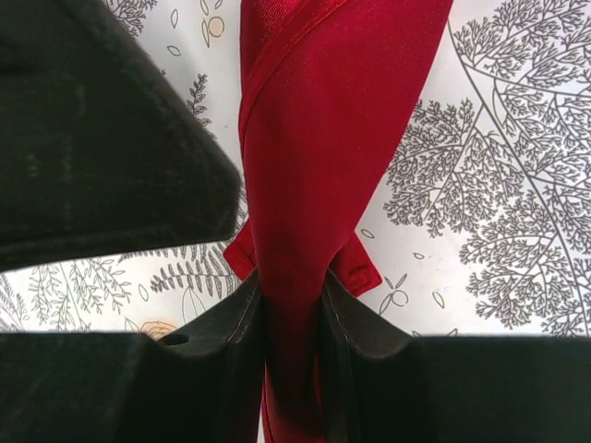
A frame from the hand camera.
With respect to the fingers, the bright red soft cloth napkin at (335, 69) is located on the right.
